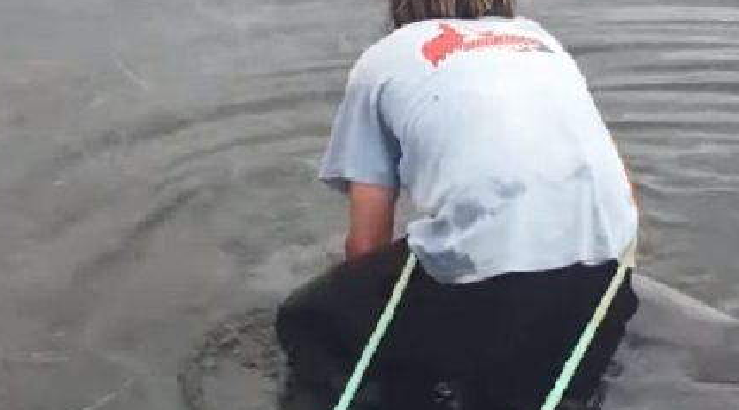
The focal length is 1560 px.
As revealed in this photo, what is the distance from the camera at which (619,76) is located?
753cm

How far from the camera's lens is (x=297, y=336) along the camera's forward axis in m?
4.69

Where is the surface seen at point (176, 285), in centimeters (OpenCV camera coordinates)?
(-69, 29, 563)

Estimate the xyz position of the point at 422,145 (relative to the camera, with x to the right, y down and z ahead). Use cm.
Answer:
(14, -16, 413)

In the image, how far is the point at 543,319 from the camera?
412 centimetres

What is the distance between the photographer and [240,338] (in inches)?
207

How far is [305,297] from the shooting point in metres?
4.62

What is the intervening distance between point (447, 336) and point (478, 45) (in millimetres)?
791

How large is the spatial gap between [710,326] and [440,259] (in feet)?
3.32

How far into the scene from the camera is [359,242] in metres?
4.49

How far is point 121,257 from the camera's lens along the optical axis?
19.2 feet

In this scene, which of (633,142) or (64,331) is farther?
(633,142)

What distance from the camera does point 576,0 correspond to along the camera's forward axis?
8419 mm

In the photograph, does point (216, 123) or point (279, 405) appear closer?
point (279, 405)

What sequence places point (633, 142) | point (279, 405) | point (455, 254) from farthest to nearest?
point (633, 142) → point (279, 405) → point (455, 254)

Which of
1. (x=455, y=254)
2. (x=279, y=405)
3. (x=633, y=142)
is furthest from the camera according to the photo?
(x=633, y=142)

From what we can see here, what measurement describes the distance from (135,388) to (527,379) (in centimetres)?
140

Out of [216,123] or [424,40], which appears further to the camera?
[216,123]

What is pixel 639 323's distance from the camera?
4648 millimetres

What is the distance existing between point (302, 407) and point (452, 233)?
3.24ft

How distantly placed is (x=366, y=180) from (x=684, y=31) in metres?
4.06

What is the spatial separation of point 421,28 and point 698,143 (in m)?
2.88

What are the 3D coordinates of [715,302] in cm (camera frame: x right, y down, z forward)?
(122, 34, 548)
